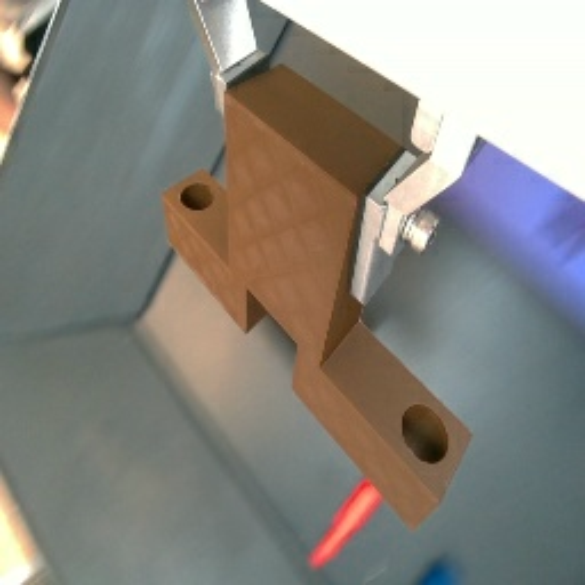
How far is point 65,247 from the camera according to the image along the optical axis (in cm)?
46.5

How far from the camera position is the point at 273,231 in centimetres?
14.0

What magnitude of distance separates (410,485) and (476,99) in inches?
4.41

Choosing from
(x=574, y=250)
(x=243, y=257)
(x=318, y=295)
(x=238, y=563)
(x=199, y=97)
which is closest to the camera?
(x=318, y=295)

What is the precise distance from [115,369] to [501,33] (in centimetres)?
52.4

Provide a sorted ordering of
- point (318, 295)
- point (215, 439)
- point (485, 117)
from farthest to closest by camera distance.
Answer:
point (215, 439) → point (318, 295) → point (485, 117)

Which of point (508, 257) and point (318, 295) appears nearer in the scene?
point (318, 295)

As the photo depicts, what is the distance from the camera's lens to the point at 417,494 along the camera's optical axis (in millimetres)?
139

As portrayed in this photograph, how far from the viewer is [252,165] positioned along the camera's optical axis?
132 millimetres

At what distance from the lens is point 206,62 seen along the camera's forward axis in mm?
436

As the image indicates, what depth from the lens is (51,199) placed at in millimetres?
443

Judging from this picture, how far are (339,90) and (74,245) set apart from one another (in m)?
0.372

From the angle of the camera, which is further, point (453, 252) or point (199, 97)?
point (199, 97)

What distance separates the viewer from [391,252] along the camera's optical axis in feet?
0.355

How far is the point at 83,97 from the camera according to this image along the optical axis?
1.369 ft

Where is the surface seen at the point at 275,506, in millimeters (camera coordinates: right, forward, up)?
(-14, 452, -205)

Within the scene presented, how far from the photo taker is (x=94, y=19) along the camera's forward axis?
396 millimetres

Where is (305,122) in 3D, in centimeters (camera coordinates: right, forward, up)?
(0.7, 12.2, 4.4)

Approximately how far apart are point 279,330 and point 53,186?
12.30 inches

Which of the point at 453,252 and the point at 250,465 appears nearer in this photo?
the point at 453,252

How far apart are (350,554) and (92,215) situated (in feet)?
1.485

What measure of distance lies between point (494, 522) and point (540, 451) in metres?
0.072

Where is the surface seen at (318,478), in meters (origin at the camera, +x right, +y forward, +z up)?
(0.040, 0.433, -0.171)
